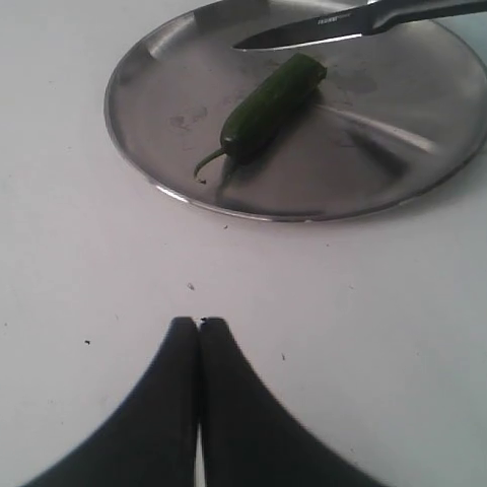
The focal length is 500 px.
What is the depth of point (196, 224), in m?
0.297
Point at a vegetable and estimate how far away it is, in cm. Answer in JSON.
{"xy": [256, 121], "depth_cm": 32.1}
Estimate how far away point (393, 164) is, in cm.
31.1
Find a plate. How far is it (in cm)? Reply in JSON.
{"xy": [400, 114], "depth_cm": 34.2}
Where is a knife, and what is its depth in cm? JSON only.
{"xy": [334, 29], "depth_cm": 36.5}
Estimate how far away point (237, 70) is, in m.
0.399
